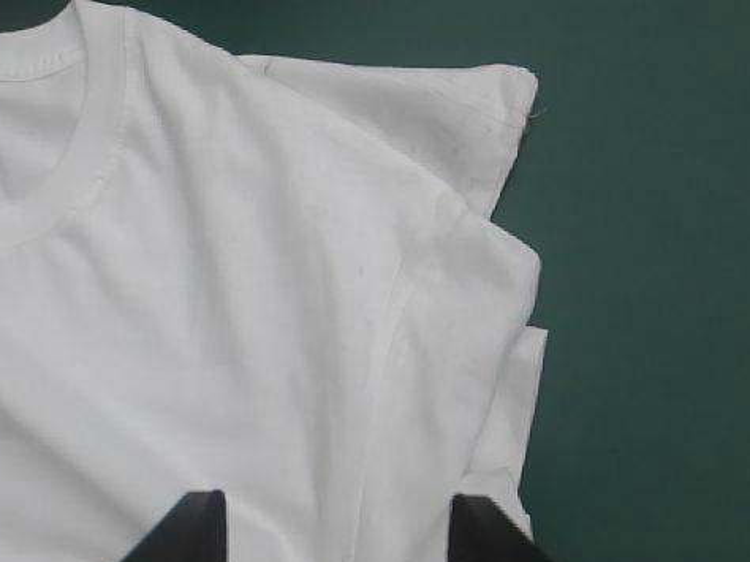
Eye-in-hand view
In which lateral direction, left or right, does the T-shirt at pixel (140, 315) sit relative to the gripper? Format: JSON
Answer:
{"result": "left"}
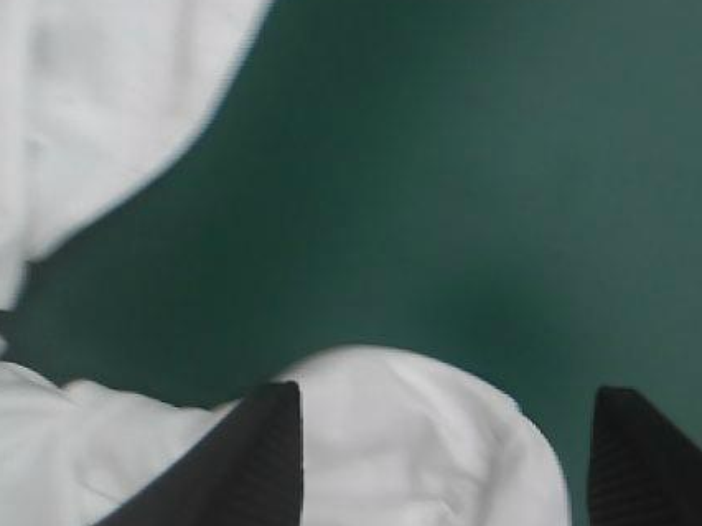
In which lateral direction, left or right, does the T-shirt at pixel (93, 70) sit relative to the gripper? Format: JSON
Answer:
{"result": "left"}
